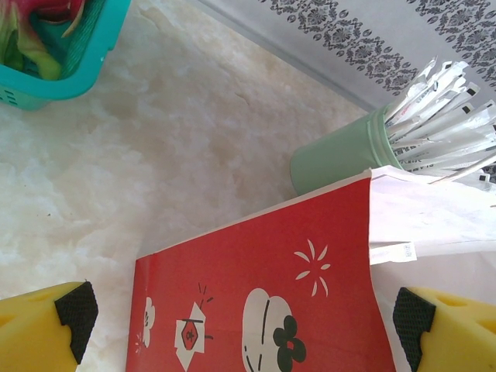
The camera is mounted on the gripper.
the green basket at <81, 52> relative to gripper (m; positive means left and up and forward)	0.13, 0.06, 0.19
